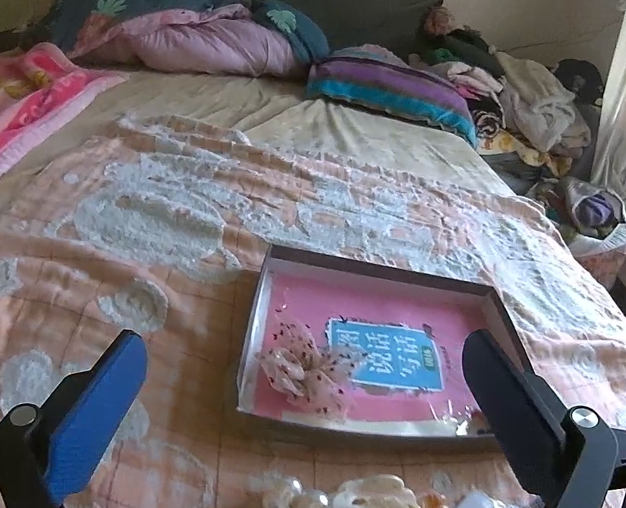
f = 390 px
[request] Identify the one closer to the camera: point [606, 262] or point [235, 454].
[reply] point [235, 454]
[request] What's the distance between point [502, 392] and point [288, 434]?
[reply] about 22.6 centimeters
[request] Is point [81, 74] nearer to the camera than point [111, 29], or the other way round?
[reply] point [81, 74]
